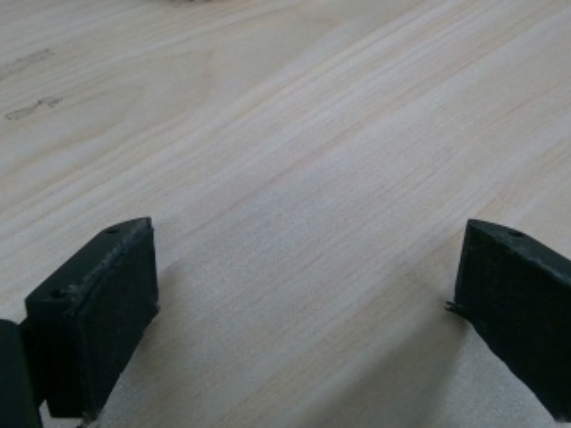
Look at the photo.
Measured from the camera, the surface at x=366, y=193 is 12.3 cm away.
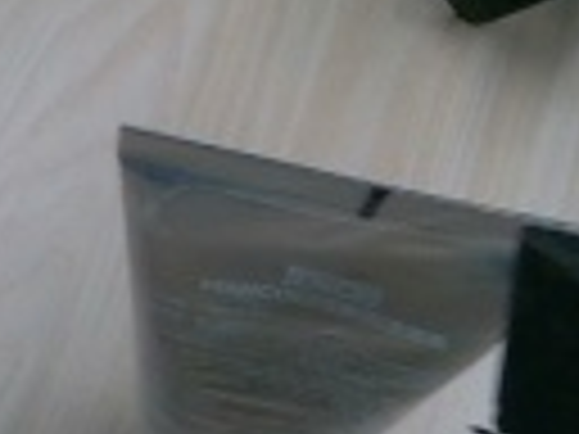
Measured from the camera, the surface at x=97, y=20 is 30.4 cm away.
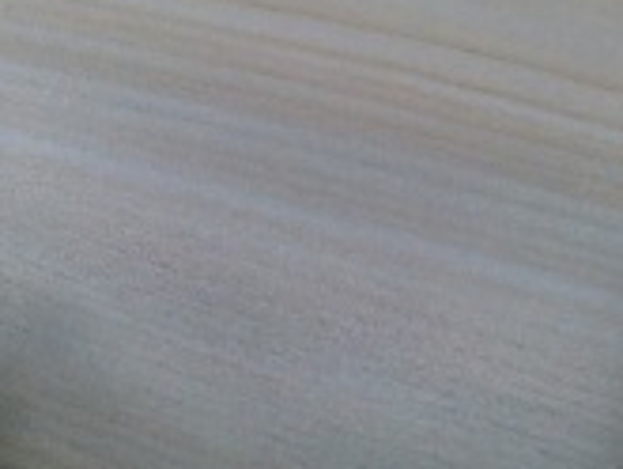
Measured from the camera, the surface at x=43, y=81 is 11.9 cm away.
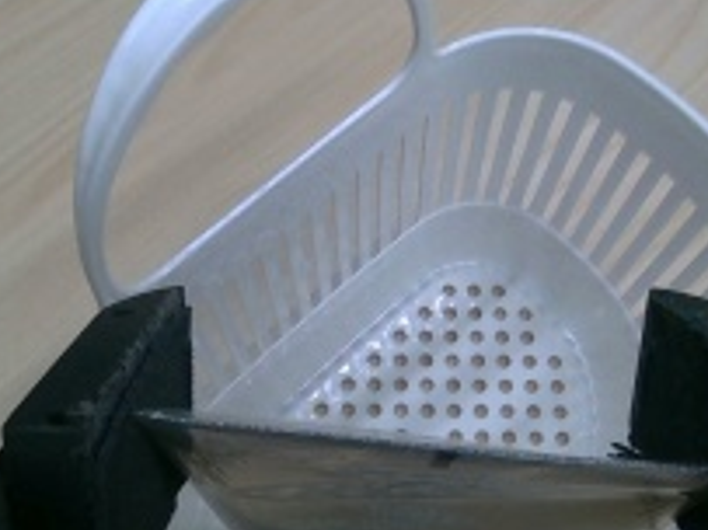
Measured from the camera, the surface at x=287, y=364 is 22.9 cm away.
